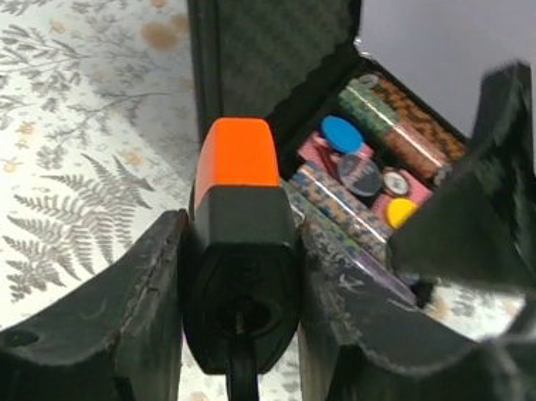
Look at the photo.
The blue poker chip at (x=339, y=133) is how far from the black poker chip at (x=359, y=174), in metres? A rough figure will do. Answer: 0.05 m
